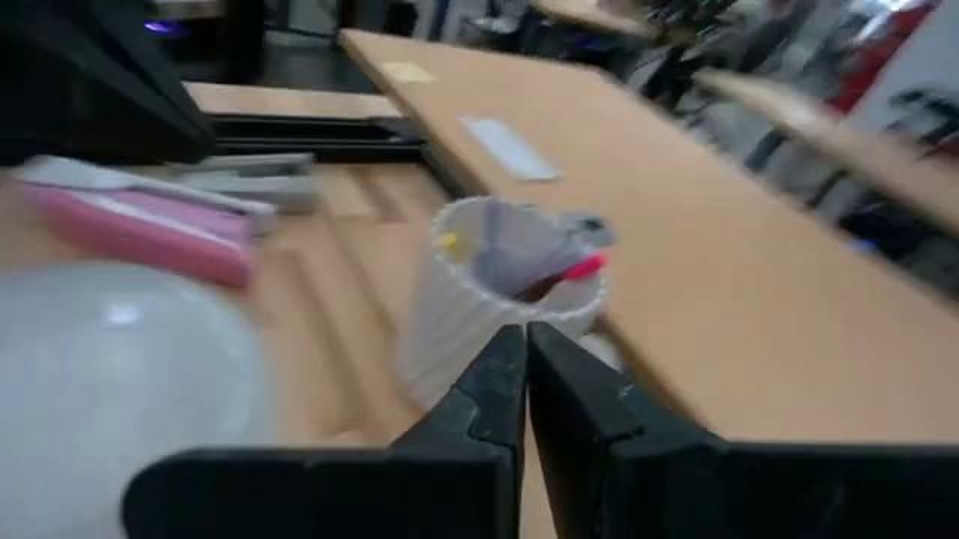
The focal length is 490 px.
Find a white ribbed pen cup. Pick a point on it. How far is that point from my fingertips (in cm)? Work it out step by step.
Where the fingertips would meet: at (527, 351), depth ≈ 10.9 cm
White ribbed pen cup: at (460, 309), depth ≈ 27.2 cm
Ahead = object depth - fingertip depth = 27.2 - 10.9 = 16.3 cm
Right of the fingertips ≈ -2.1 cm
Down from the fingertips ≈ 0.4 cm
Straight-line distance = sqrt(ahead^2 + right^2 + down^2) = sqrt(16.3^2 + (-2.1)^2 + 0.4^2) = 16.4 cm
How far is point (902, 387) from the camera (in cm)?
59.0
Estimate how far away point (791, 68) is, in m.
4.00
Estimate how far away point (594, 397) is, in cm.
7.0
